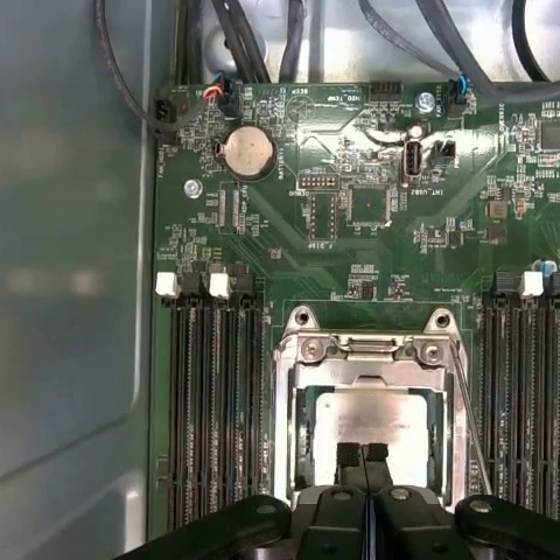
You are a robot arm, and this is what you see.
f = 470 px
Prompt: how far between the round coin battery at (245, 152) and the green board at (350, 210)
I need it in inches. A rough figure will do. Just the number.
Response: 2

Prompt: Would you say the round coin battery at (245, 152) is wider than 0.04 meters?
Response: No.

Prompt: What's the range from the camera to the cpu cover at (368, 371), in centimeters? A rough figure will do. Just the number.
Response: 18

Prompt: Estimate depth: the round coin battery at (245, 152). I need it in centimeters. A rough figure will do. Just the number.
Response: 18

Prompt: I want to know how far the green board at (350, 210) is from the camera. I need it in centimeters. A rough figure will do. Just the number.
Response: 19

